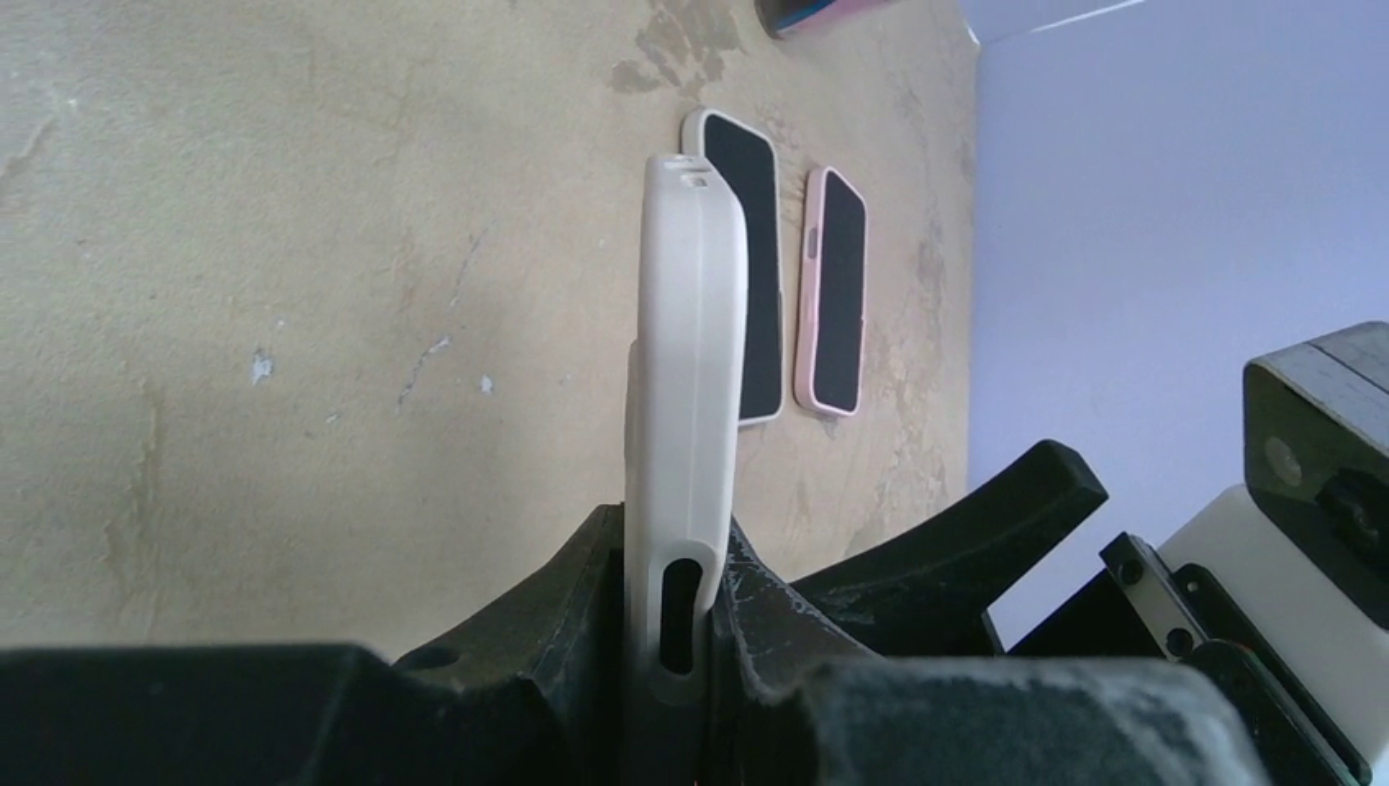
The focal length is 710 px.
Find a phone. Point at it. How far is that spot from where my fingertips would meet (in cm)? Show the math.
Where the fingertips would meet: pixel (668, 519), depth ~ 14.8 cm
Phone: pixel (716, 138), depth ~ 33.0 cm
Ahead = object depth - fingertip depth = 33.0 - 14.8 = 18.2 cm
Right of the fingertips ~ 1.3 cm
Down from the fingertips ~ -14.8 cm
Total distance = sqrt(ahead**2 + right**2 + down**2) = sqrt(18.2**2 + 1.3**2 + (-14.8)**2) = 23.5 cm
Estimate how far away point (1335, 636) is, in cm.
12.9
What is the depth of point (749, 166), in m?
0.355
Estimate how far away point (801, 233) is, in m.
0.429
